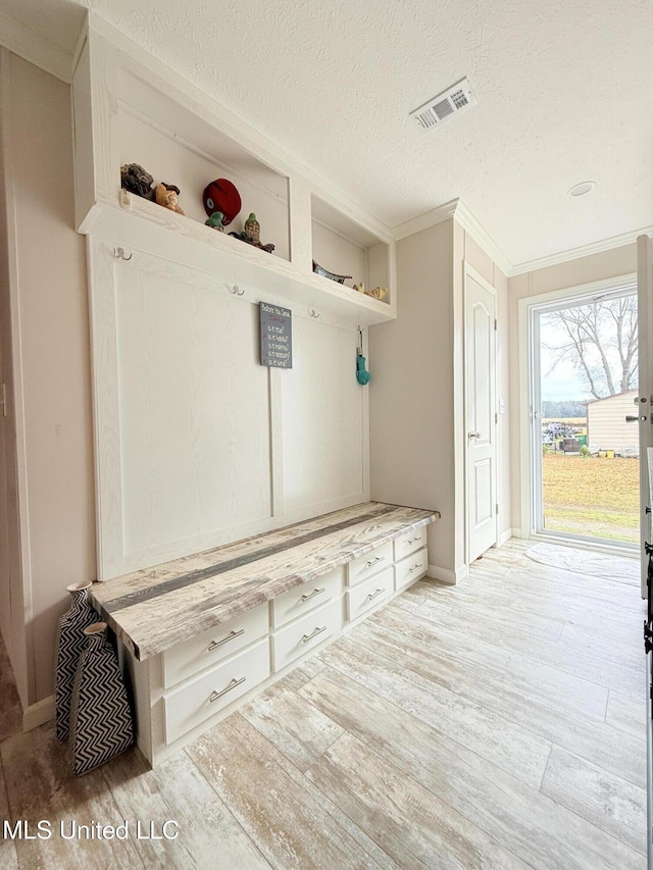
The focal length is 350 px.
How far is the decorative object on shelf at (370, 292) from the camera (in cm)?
268.4
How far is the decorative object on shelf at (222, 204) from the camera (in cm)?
181.5
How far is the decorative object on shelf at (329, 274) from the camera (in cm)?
227.1
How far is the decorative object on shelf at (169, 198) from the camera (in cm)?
148.8
